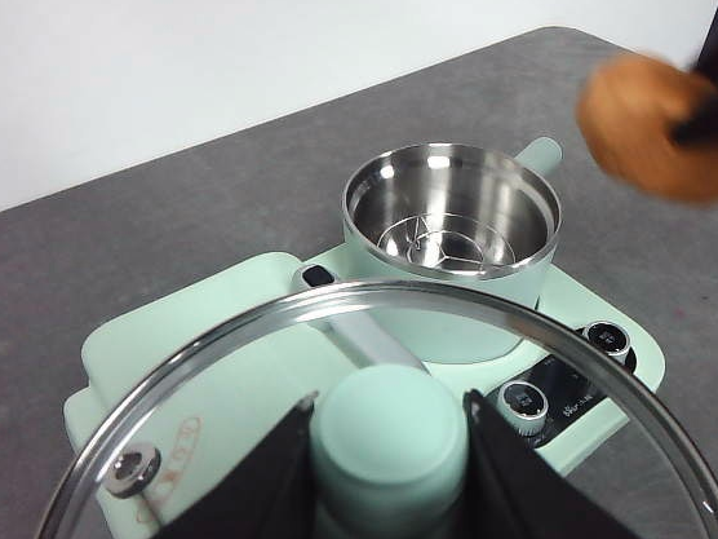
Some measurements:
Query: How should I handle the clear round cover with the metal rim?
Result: Hold it by its central knob and set it down gently so the glass doesn't chip.
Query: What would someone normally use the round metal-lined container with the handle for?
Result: Cooking or heating food
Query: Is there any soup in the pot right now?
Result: No, it holds no soup
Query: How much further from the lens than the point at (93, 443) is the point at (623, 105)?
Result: The point at (623, 105) sits 6.5 cm further back.
